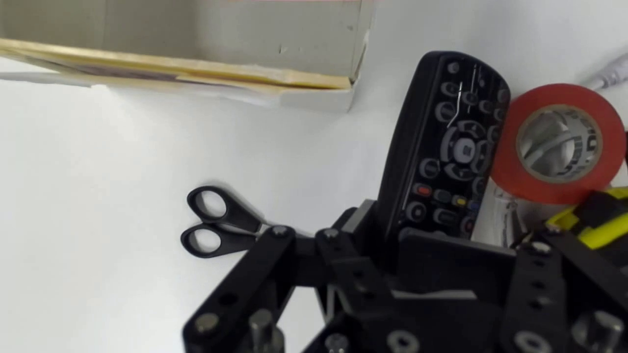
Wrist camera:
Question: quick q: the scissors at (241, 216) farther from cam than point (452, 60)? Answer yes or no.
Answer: yes

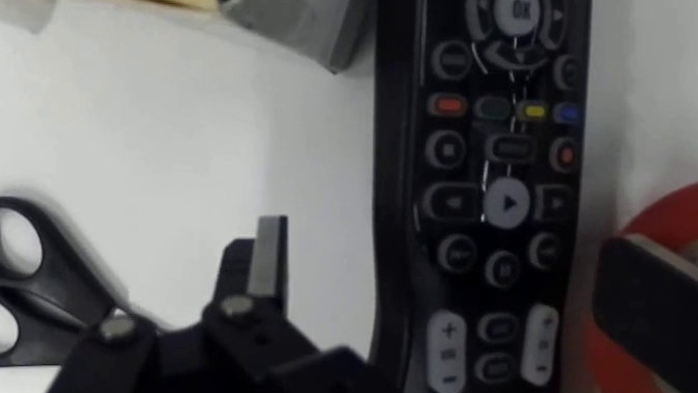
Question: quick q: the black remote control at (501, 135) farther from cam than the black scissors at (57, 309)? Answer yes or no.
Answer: no

